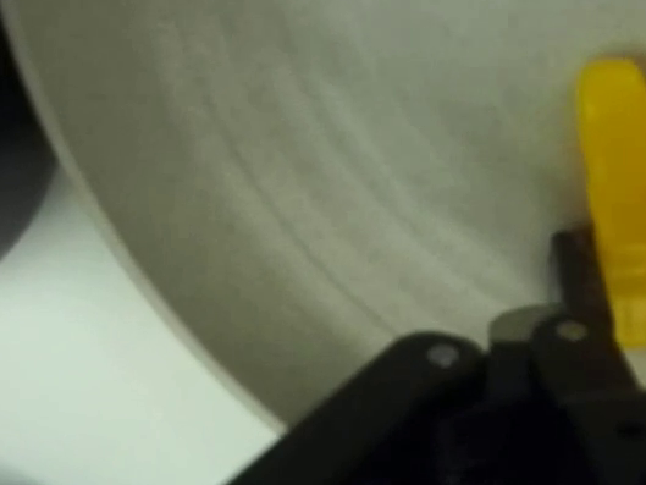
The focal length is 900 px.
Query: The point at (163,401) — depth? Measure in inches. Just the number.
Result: 8.2
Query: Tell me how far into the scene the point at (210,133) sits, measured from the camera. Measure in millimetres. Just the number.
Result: 174
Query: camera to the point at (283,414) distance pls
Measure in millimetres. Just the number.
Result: 162
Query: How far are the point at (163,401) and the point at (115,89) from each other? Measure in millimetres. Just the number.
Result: 75
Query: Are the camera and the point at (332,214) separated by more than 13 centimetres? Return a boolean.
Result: True
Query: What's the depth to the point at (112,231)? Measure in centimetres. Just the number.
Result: 16.0
